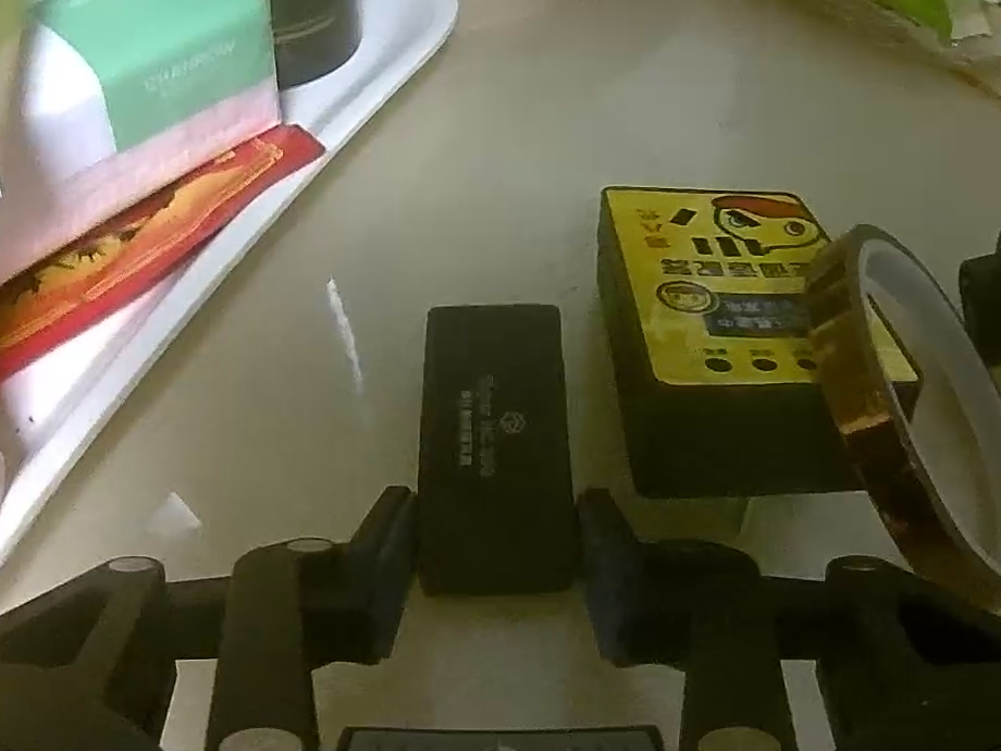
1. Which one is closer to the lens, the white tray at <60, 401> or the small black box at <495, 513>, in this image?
small black box
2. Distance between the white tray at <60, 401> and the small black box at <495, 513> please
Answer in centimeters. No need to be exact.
11
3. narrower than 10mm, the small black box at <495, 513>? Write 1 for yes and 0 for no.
0
